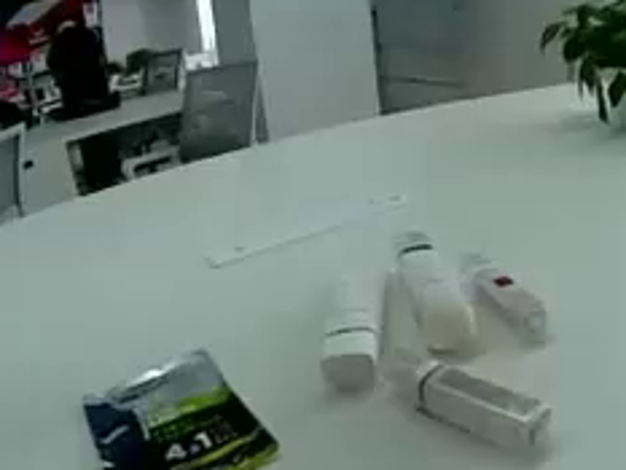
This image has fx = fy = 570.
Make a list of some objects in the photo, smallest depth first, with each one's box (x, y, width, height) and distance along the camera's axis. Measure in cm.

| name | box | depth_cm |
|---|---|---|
| white plastic bottle | [390, 355, 161, 96] | 33.5 |
| white plastic bottle | [322, 274, 60, 118] | 41.3 |
| white plastic bottle | [398, 231, 78, 121] | 42.5 |
| white plastic bottle | [462, 255, 86, 89] | 43.8 |
| white ruler | [204, 193, 202, 76] | 70.7 |
| gray mesh chair | [177, 64, 81, 97] | 221.1 |

